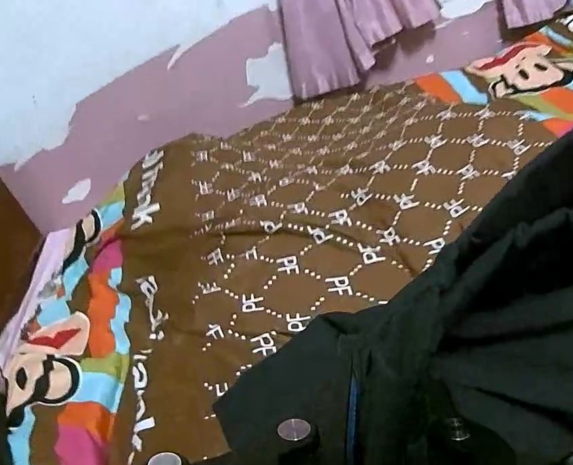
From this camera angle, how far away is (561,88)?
33.11 inches

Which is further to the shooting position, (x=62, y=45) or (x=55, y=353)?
(x=62, y=45)

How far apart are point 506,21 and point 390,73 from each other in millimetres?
454

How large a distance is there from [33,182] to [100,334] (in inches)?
31.89

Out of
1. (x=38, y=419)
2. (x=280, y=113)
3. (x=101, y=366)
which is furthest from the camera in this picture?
(x=280, y=113)

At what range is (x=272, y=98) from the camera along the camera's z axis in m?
1.204

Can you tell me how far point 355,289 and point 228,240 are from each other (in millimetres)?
223

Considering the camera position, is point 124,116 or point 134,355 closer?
point 134,355

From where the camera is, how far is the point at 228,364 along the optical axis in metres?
0.419

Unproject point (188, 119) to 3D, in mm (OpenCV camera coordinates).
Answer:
(-301, -333, 1191)

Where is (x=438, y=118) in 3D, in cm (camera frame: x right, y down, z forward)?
(26.0, -20.3, 67.5)

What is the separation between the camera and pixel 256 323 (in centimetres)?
45.2

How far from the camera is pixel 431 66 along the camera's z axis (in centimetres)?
121.3

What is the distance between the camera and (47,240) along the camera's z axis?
1.223 m

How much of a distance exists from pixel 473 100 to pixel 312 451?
1018 mm

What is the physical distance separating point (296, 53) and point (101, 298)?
2.699 feet

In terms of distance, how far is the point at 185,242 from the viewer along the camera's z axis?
0.682 meters

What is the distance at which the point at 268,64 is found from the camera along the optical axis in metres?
1.157

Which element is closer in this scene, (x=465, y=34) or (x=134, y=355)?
(x=134, y=355)

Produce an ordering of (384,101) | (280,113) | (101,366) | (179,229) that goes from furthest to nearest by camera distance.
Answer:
(280,113) → (384,101) → (179,229) → (101,366)

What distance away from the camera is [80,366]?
1.881ft

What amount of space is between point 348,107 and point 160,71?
55.8 centimetres

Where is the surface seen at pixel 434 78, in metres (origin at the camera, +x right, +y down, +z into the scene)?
(0.377, -0.413, 0.996)
